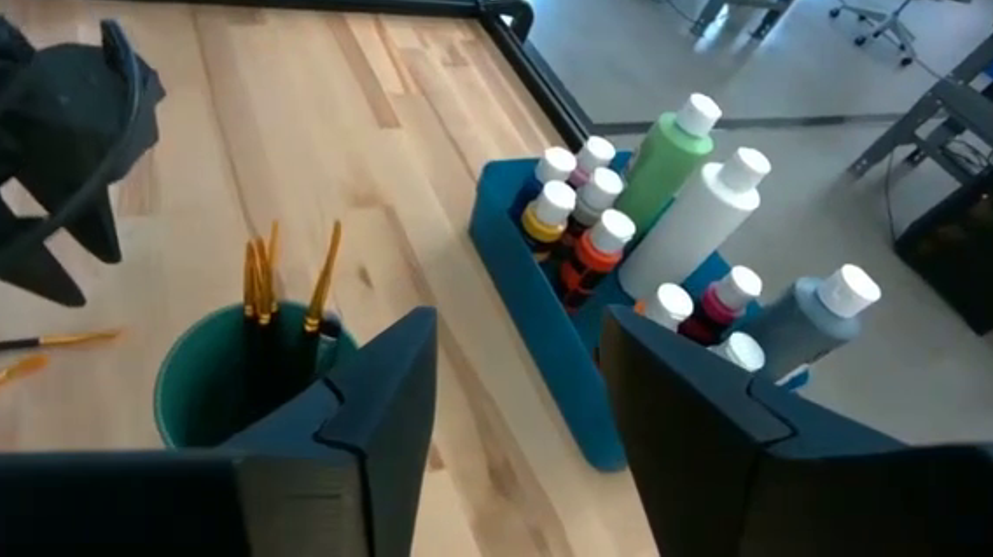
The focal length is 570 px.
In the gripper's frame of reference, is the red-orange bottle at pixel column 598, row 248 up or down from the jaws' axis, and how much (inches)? 3.9 in down
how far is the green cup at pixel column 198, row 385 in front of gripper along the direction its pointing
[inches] 4.8 in
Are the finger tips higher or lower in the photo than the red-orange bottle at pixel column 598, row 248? lower
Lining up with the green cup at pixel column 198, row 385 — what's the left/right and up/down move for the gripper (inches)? 5.5 in left and 3.9 in down
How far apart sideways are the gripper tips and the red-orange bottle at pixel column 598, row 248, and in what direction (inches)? 3.1 in right
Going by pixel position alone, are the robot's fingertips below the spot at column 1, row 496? no
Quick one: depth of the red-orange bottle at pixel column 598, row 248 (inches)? 16.6 in
